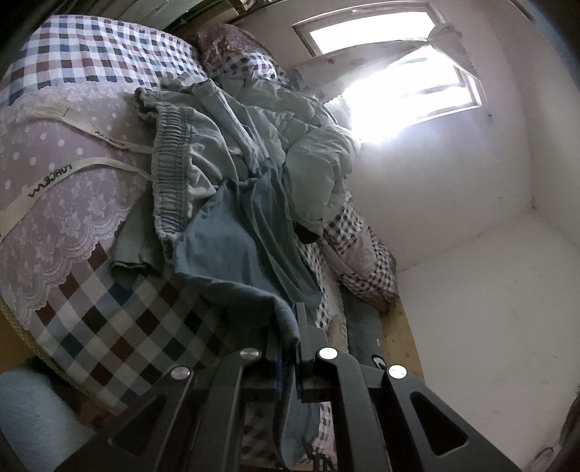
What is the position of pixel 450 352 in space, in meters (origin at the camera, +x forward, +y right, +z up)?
(0.994, 1.019, -0.623)

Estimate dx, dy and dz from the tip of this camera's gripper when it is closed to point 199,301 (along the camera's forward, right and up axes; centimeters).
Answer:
(14.9, -11.5, -3.3)

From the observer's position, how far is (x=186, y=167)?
0.254 metres

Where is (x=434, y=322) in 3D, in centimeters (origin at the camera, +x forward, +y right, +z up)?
(121.5, 101.8, -48.9)

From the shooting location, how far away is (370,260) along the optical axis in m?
1.211

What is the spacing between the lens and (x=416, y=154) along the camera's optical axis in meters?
1.224

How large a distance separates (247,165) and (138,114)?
0.854 feet

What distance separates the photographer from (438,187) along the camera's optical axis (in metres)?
1.321

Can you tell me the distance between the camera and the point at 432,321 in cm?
123.3

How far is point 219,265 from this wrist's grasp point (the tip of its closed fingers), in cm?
20.7

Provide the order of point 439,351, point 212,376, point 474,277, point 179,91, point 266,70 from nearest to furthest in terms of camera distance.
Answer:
point 212,376
point 179,91
point 266,70
point 439,351
point 474,277

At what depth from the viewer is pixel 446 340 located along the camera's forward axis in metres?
1.070

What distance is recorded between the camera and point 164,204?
0.252m

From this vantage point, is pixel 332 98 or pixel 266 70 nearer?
pixel 266 70

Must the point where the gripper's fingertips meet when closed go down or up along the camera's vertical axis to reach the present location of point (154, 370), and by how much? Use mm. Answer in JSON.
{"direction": "down", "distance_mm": 106}

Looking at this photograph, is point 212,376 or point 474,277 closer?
point 212,376

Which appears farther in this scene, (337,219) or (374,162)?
(374,162)

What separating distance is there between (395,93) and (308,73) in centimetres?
64.5

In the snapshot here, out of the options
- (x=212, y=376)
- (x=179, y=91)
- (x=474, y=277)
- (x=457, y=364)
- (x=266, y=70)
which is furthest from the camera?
(x=474, y=277)

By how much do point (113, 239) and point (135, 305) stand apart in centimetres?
7.7

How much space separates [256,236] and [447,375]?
1334 mm

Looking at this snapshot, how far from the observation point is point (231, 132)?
1.192ft

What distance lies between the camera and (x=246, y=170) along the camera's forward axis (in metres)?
0.468

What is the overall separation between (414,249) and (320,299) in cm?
129.4

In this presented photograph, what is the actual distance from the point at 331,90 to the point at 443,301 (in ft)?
5.243

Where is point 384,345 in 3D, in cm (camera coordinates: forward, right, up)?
(120.0, 61.5, -58.7)

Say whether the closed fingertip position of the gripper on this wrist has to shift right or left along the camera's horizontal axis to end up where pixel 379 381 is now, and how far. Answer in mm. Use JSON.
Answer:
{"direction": "right", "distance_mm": 34}
